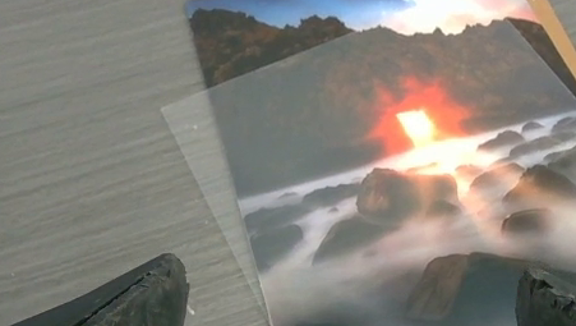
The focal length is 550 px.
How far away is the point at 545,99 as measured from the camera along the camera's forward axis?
0.44 metres

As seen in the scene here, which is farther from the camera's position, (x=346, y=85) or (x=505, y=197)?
(x=346, y=85)

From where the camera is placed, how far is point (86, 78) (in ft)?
1.57

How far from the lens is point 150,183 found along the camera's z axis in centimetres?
42.6

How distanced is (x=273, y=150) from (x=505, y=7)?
254 mm

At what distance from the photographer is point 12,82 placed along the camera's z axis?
48.1 cm

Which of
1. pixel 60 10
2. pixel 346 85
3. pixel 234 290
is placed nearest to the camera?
pixel 234 290

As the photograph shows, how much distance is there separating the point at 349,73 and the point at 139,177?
0.609ft

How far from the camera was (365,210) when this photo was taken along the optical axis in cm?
40.1

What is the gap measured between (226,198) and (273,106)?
88 mm

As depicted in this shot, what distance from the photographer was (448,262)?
1.227 ft

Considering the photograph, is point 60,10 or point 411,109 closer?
point 411,109

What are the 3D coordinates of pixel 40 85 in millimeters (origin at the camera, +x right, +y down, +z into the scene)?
(-196, -61, 479)

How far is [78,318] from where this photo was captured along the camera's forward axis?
0.342ft

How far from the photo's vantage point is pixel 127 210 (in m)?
0.41

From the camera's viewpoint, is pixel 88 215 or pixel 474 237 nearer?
pixel 474 237

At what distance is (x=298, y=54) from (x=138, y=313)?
383 mm

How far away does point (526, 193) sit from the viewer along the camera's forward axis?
0.40 metres

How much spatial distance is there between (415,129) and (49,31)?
32.1 centimetres

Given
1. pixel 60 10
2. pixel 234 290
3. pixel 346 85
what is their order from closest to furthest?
1. pixel 234 290
2. pixel 346 85
3. pixel 60 10

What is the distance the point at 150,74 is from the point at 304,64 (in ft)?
0.41

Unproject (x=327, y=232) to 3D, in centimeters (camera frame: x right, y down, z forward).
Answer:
(3.0, 5.0, 39.5)

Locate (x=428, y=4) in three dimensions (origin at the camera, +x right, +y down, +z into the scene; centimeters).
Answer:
(12.8, -14.3, 49.9)
